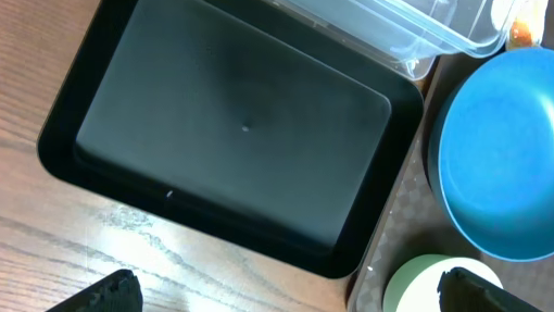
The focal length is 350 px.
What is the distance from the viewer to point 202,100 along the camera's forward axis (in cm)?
31.3

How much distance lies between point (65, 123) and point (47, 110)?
0.019 m

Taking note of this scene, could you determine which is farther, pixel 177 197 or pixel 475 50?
pixel 177 197

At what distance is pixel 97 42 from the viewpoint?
0.946 feet

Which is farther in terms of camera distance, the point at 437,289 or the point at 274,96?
the point at 437,289

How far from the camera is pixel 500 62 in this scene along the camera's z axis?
1.046 ft

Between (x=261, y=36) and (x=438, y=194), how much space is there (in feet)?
0.711

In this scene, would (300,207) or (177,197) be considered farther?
(300,207)

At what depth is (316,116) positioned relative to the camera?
332 mm

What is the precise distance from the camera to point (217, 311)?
0.325 meters

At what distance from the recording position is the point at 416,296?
0.338 meters

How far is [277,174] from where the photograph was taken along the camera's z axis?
0.328 metres

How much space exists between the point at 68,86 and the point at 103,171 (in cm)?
7.3

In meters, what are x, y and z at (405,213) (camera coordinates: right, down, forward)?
(0.131, 0.059, 0.353)

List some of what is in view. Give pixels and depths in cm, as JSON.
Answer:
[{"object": "black tray", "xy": [233, 129], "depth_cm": 31.8}]

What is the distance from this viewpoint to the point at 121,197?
29.7cm

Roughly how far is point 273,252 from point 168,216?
0.316 ft

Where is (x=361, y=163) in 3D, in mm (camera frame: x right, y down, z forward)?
(82, 8, 342)
